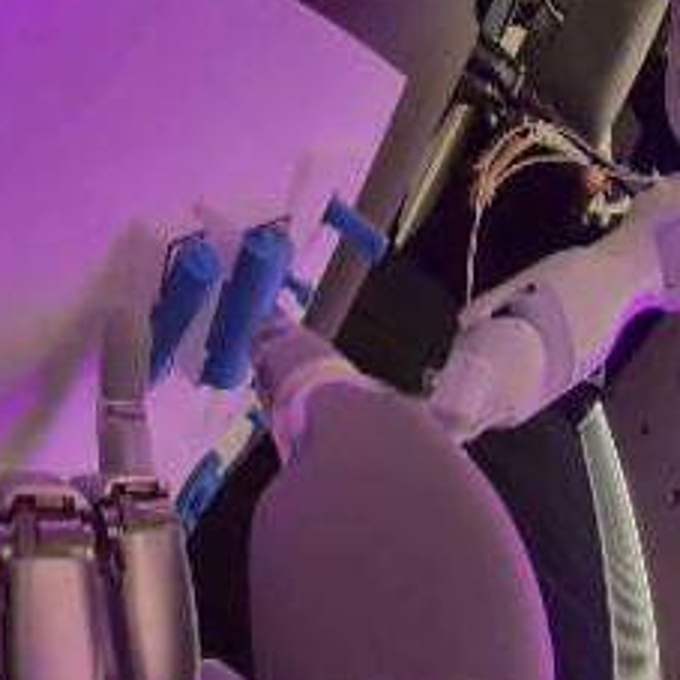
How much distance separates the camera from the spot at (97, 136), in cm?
8.4 cm
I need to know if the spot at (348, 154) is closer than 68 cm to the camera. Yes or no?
yes
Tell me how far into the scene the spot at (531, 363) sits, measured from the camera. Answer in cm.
39.5 cm
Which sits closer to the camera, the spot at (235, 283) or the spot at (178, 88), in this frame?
the spot at (178, 88)
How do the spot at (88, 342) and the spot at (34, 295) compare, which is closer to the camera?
the spot at (34, 295)
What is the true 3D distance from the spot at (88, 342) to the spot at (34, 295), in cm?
3.3 cm
